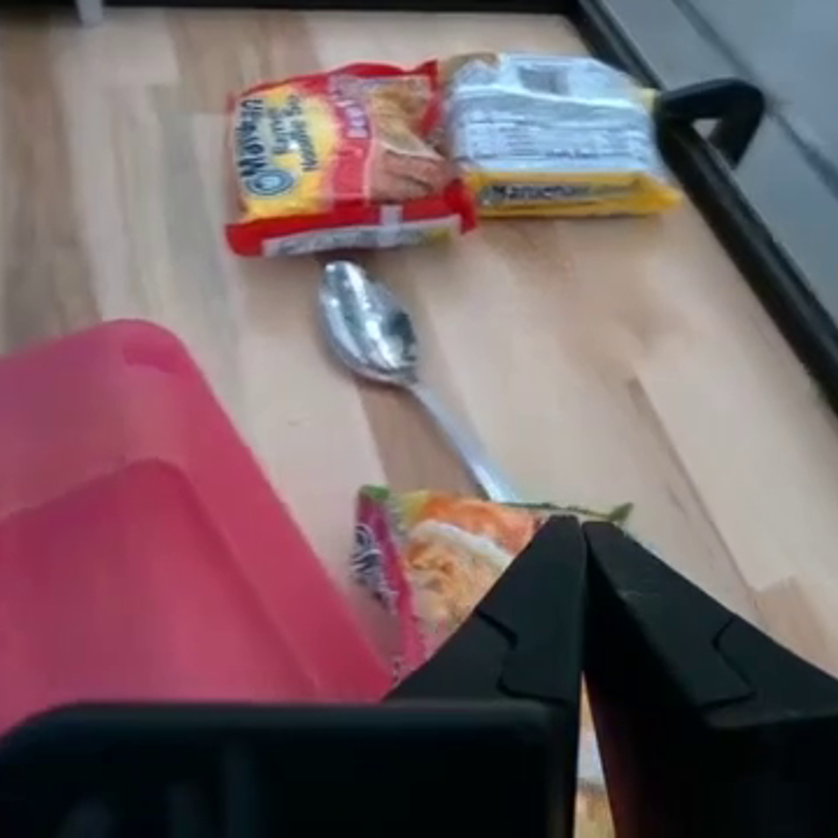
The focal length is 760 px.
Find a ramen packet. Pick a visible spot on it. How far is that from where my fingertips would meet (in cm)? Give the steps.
Where the fingertips would meet: pixel (587, 553), depth ≈ 10.9 cm
Ramen packet: pixel (343, 175), depth ≈ 34.1 cm
Ahead = object depth - fingertip depth = 34.1 - 10.9 = 23.2 cm
Right of the fingertips ≈ -8.7 cm
Down from the fingertips ≈ -13.1 cm
Total distance = sqrt(ahead^2 + right^2 + down^2) = sqrt(23.2^2 + (-8.7)^2 + (-13.1)^2) = 28.0 cm
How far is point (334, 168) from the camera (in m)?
0.343
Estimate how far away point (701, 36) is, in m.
2.512
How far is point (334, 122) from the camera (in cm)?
36.3
